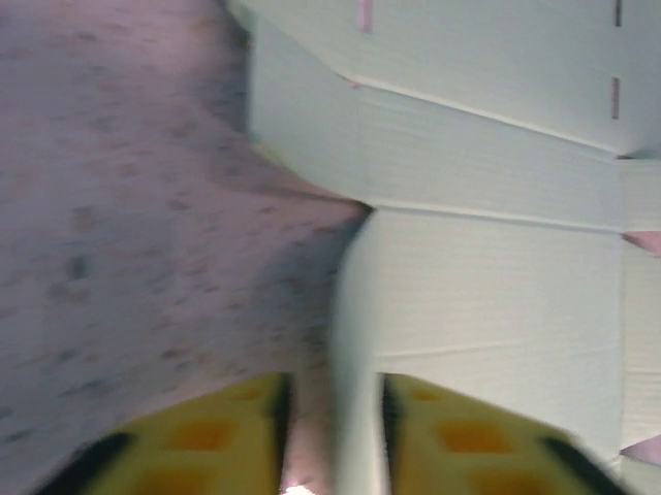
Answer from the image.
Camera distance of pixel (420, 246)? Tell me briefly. Roughly 0.137 m.
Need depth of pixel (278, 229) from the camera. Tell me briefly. Approximately 0.114 m.
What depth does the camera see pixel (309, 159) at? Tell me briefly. Looks like 0.116 m.
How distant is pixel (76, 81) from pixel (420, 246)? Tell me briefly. Straight line: 0.107 m.
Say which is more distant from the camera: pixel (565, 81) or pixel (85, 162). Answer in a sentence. I think pixel (565, 81).
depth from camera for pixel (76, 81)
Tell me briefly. 0.092 m from the camera.
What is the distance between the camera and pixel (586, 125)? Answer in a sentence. It's roughly 0.184 m from the lens.
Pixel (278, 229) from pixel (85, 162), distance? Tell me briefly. Straight line: 0.050 m.
